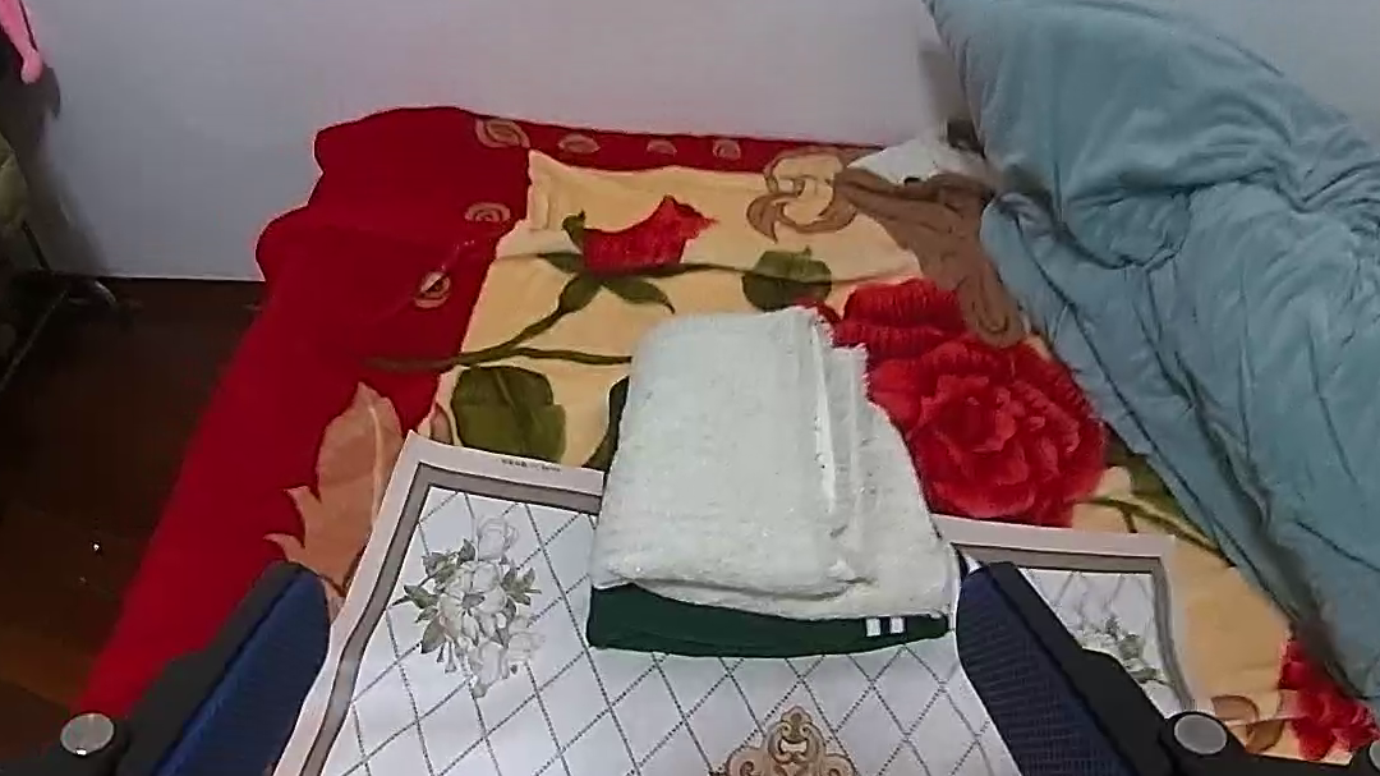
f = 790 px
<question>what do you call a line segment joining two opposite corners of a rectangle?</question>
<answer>it's called a diagonal.</answer>
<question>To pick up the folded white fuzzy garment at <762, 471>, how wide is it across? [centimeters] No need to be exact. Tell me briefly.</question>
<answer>29 cm or so.</answer>
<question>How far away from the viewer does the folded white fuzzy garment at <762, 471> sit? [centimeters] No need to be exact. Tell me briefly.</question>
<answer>Depth: 70 cm.</answer>
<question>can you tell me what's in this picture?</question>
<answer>a gripper with two blue-padded fingers is reaching toward a small stack of folded fabric on a bed with a bright floral blanket, a patterned mat and a rumpled blue cover.</answer>
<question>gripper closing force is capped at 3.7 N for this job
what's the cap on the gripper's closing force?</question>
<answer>3.7 N</answer>
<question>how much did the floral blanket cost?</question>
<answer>can't tell from a photo</answer>
